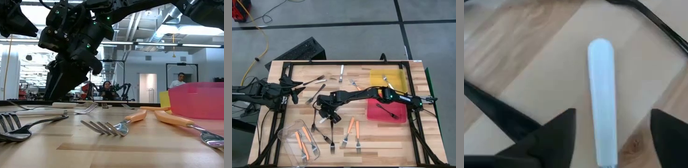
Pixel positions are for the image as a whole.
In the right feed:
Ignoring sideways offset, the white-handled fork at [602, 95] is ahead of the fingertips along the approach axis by 2.7 cm.
